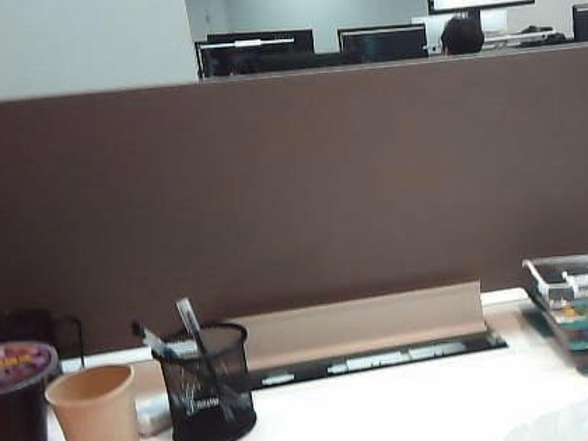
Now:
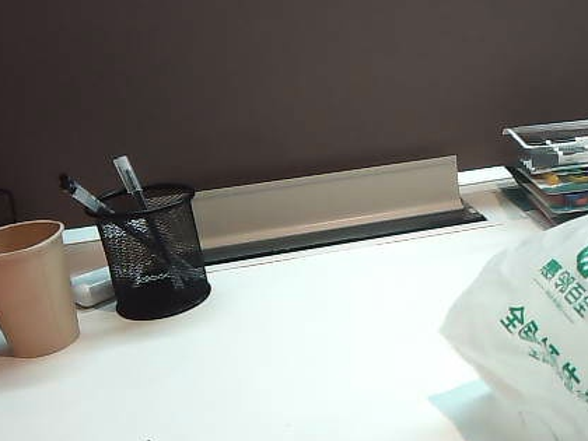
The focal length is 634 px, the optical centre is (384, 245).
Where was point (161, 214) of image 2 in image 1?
[218, 357]
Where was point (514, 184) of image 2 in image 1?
[533, 307]
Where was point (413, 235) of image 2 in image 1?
[441, 362]
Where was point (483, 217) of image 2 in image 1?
[505, 344]
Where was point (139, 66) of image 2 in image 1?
[197, 208]
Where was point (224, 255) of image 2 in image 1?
[269, 377]
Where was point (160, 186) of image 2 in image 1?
[215, 324]
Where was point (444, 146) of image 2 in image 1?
[468, 271]
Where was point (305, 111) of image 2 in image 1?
[342, 242]
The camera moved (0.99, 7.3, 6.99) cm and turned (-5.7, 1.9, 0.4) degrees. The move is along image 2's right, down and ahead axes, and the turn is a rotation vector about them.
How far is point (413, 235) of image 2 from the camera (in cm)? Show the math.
Match in image 1: (441, 362)
Lens distortion: small
Without the rotation = (441, 362) rotated by (5.7, -1.9, -0.4) degrees = (420, 297)
Parallax in y = 297 − 235 = 62 px
Pixels from centre = 297 − 245 = 52 px
Depth = (focal length × move down − pixels from centre × move ahead) ÷ parallax = (634 × 7.3 − 52 × 6.99) ÷ 62 = (4628.2 − 363.48) ÷ 62 = 4264.72 ÷ 62 = 68.8 cm
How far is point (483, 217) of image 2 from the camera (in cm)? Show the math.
Match in image 1: (505, 344)
Lens distortion: small
Without the rotation = (505, 344) rotated by (5.7, -1.9, -0.4) degrees = (483, 279)
Parallax in y = 279 − 217 = 62 px
Pixels from centre = 279 − 245 = 34 px
Depth = (focal length × move down − pixels from centre × move ahead) ÷ parallax = (634 × 7.3 − 34 × 6.99) ÷ 62 = (4628.2 − 237.66) ÷ 62 = 4390.54 ÷ 62 = 70.8 cm
